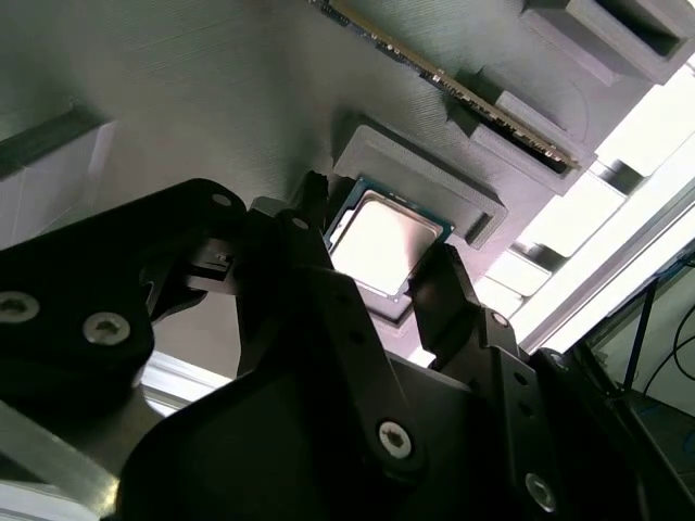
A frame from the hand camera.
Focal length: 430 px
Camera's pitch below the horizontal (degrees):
56 degrees
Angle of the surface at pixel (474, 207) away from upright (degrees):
84 degrees
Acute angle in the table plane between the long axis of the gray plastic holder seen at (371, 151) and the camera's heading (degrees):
56 degrees
